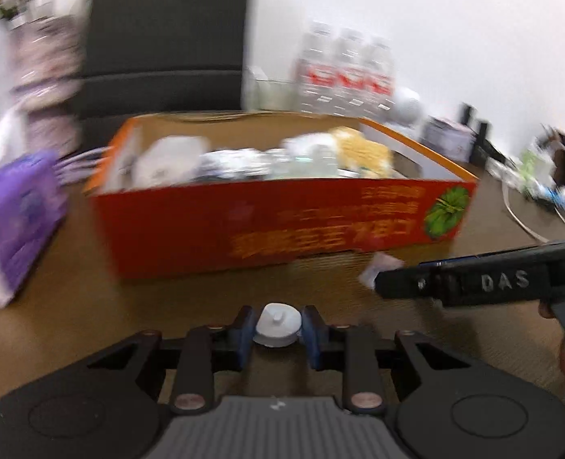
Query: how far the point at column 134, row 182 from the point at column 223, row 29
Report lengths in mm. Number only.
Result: 255
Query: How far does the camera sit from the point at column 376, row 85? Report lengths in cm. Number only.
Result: 50.8
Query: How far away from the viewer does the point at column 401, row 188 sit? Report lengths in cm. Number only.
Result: 21.8
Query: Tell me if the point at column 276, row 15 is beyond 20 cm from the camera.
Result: yes
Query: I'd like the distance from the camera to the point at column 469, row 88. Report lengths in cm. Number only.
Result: 60.6
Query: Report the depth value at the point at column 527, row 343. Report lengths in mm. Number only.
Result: 168
